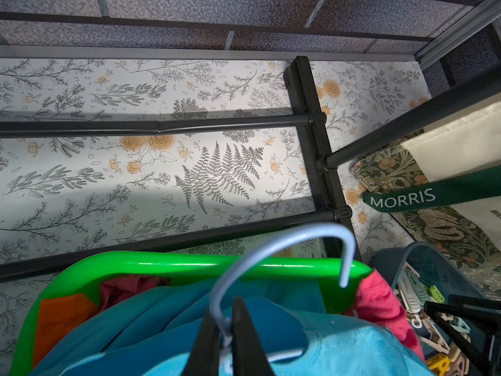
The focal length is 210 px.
Which horizontal side of the robot's hand does the green basket at pixel x=187, y=269 occupy in the photo? Format: JSON
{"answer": "left"}

which way should the gripper go, right or left, to give the dark green strap at pixel x=471, y=188 more room? Format: JSON
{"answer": "left"}

If someone slid the dark green strap at pixel x=471, y=188 over to the green basket at pixel x=187, y=269, would it travel up or down in the frame? Format: JSON
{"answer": "down"}

Does pushing the gripper 0.08 m ahead make its fingertips overshoot the dark green strap at pixel x=471, y=188? Format: JSON
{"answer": false}

